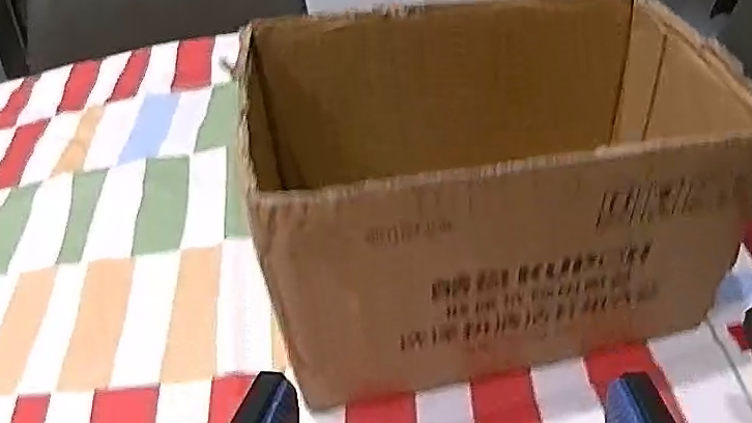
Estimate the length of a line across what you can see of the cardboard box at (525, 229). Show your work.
Physical size ≈ 20.0 cm
Edge pixels: (483, 1), (550, 360)
Size in the image = √((550 − 483)² + (360 − 1)²) = 365 px
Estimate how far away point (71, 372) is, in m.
0.331
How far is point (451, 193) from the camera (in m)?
0.232
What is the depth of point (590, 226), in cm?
26.3
